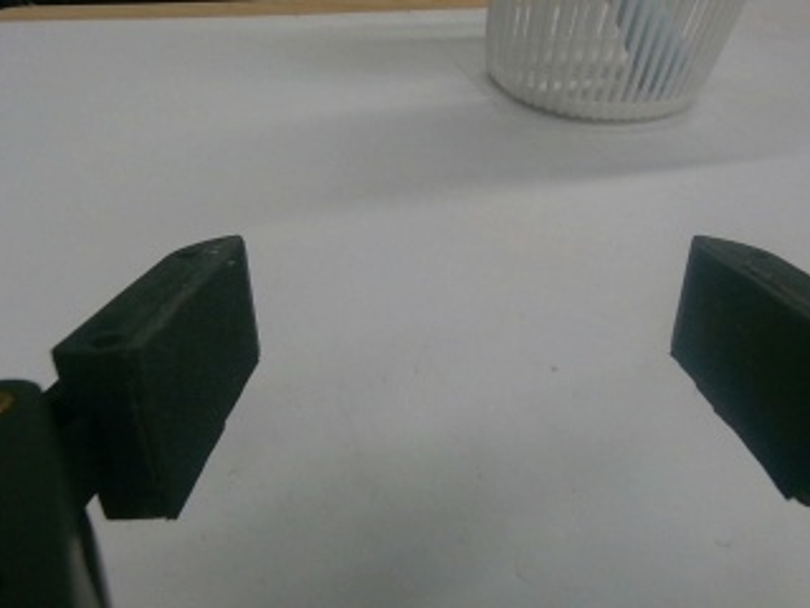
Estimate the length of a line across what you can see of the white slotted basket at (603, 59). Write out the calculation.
Real size ≈ 11.7 cm
Edges: (487, 59), (715, 59)
Apparent size = 715 − 487 = 228 px
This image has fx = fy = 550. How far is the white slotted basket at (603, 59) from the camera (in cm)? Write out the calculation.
Depth = focal length × real size / apparent size = 550 × 11.7 / 228 = 28.2 cm
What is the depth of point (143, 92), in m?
0.267
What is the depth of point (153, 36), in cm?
31.9
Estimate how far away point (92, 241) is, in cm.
18.6
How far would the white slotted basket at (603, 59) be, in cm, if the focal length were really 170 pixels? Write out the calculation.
Depth = focal length × real size / apparent size = 170 × 11.7 / 228 = 8.7 cm
